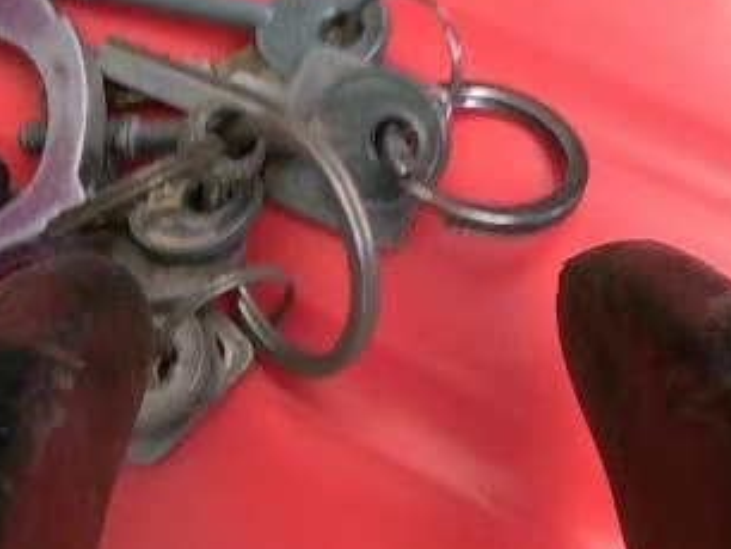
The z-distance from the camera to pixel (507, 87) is 135mm.
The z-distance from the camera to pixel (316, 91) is 123mm.
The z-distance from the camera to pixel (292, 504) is 115mm.
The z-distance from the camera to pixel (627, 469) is 86mm.
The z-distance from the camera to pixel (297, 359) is 116mm.
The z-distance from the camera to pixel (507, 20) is 143mm.
